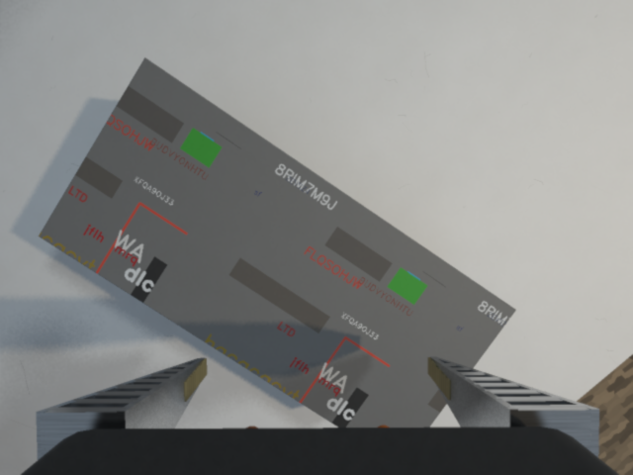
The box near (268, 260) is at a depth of sixteen centimetres.
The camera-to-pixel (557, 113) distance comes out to twenty-three centimetres.
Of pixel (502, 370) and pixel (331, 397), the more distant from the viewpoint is pixel (502, 370).
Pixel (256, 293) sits sixteen centimetres from the camera.
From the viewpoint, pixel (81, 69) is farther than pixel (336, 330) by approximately six centimetres.
